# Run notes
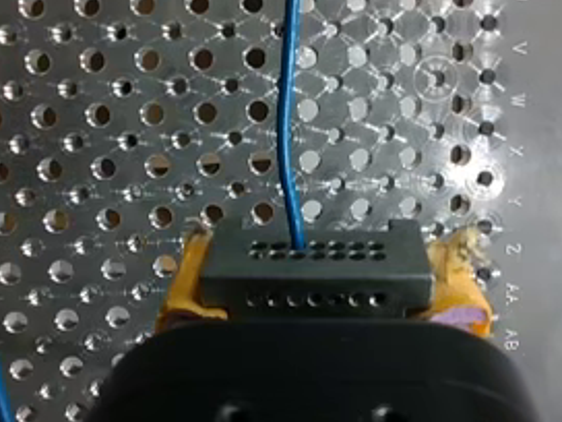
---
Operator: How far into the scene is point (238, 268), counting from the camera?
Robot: 11.2 cm
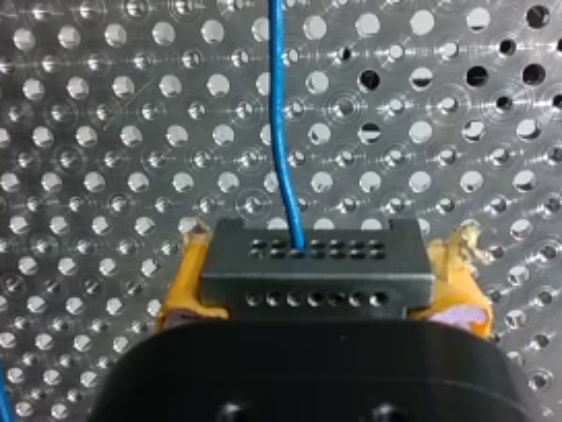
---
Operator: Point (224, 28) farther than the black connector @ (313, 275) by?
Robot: 12.3 cm
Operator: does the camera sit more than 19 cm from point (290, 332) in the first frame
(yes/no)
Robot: no
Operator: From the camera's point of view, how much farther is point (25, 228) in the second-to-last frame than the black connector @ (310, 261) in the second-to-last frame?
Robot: 13.4 cm
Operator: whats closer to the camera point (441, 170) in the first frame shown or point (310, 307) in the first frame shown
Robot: point (310, 307) in the first frame shown
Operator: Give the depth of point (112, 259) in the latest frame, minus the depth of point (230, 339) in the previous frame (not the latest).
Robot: 20.4 cm
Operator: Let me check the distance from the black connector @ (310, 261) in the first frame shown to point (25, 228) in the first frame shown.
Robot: 17.0 cm
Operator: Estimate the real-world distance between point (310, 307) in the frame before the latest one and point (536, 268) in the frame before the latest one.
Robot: 17.5 cm
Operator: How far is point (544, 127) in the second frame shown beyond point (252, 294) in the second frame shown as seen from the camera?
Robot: 10.9 cm
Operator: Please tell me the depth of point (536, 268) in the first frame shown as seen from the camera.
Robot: 25.5 cm
